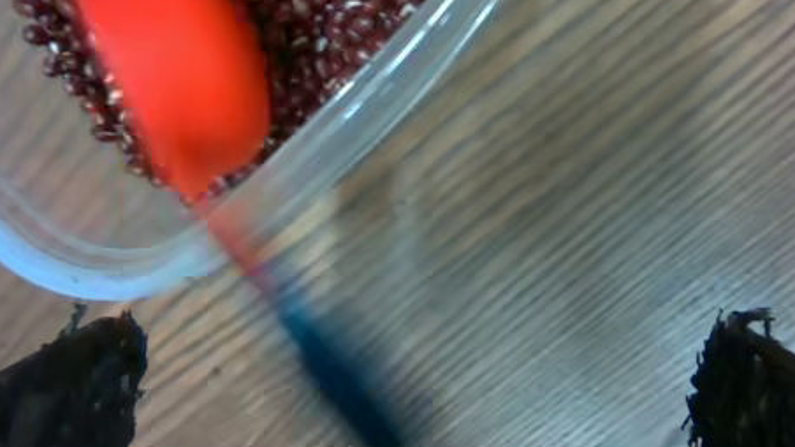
The separation between the fingertips and the red scoop measures 10.3 cm.
